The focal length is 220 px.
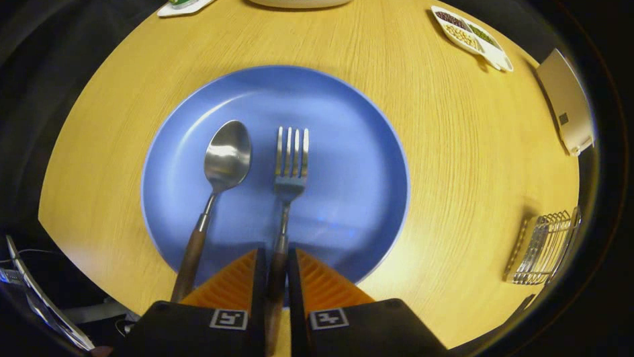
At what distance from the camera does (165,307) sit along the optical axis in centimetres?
5.6

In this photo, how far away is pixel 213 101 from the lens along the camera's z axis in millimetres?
173

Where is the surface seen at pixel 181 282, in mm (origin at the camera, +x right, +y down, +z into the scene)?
(-86, 83, 112)

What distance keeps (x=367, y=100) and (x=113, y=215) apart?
282 mm

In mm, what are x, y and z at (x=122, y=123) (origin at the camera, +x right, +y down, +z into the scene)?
(-235, -76, 183)

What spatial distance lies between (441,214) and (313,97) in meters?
0.158

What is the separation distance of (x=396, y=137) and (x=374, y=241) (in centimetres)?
8.7

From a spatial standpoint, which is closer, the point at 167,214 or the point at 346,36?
the point at 167,214

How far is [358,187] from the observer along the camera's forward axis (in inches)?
6.43

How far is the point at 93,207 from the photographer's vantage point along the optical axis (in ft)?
0.521

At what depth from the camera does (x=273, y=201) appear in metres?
0.164

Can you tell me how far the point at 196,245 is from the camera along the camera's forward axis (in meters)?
0.131

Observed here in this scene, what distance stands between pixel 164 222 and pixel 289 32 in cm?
27.3

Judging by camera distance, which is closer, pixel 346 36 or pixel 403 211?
pixel 403 211

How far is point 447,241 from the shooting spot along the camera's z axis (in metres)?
0.158

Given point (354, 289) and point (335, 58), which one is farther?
point (335, 58)

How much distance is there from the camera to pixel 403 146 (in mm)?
177

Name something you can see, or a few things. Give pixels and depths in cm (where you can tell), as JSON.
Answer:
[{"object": "round blue plate", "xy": [355, 171], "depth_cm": 16.6}, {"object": "silver wire cutlery holder", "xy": [543, 249]}, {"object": "brown wooden handle", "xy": [277, 278]}, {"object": "white square coaster", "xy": [200, 3]}]
